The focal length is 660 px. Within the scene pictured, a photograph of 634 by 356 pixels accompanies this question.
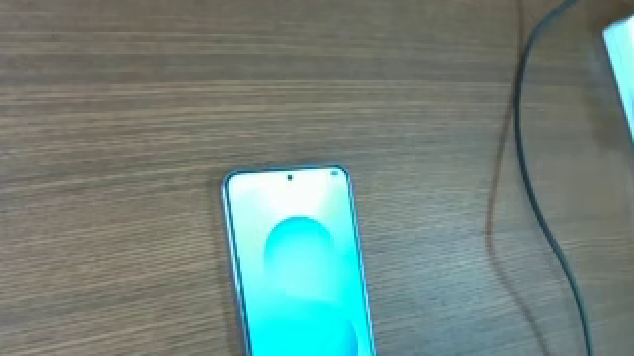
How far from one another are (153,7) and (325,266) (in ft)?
0.502

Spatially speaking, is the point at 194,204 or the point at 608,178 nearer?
the point at 194,204

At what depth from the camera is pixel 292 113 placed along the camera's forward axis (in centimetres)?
36.2

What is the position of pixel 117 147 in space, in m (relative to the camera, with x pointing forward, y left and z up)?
(0.320, 0.090, 0.013)

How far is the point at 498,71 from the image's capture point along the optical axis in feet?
1.421

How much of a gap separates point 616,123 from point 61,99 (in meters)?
0.380

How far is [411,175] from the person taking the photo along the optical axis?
15.27 inches

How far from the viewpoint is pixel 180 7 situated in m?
0.346

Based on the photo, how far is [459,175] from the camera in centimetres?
40.3

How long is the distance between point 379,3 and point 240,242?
0.171m

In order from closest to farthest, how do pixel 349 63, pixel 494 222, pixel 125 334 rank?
pixel 125 334
pixel 349 63
pixel 494 222

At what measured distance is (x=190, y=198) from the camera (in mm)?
330

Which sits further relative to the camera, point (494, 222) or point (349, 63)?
point (494, 222)

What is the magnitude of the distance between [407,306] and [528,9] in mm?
234

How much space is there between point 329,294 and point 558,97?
234mm

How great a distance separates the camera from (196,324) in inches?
12.57

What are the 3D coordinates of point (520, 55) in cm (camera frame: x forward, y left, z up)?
(44.4, -14.1, 8.5)

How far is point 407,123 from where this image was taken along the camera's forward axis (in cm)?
39.3

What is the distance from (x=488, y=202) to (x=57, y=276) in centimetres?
24.8

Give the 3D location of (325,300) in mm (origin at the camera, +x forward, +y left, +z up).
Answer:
(341, -5, -64)

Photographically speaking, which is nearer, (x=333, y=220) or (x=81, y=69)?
(x=81, y=69)

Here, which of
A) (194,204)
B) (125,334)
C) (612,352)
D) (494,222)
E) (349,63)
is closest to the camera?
(125,334)

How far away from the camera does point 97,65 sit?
323mm
